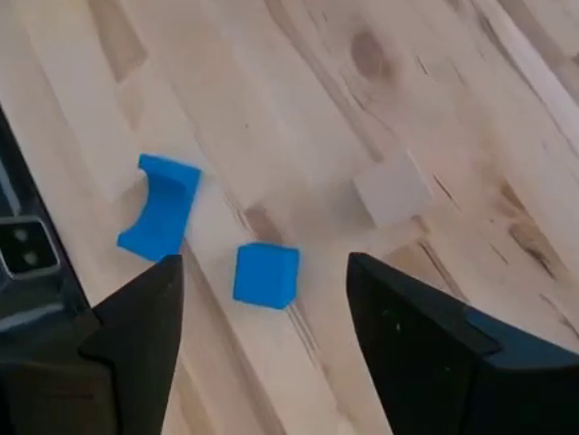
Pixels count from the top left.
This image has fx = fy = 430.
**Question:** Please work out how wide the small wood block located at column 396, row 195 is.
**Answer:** 1.2 inches

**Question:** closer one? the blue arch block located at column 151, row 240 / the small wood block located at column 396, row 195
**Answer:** the small wood block

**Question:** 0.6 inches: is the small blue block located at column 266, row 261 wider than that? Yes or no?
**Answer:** yes

